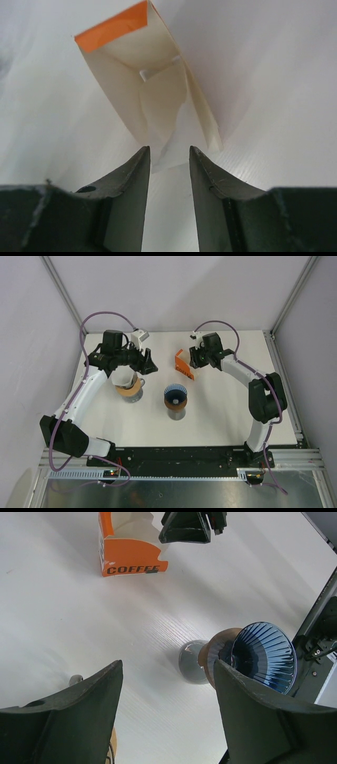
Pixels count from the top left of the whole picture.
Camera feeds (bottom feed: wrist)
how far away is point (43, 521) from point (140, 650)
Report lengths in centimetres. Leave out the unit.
29.5
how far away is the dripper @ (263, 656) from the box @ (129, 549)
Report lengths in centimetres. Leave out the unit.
24.6
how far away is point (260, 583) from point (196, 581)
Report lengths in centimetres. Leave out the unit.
17.3
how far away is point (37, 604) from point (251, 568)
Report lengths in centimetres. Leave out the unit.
46.4
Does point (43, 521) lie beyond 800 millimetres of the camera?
no
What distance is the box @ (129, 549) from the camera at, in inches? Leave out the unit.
11.8
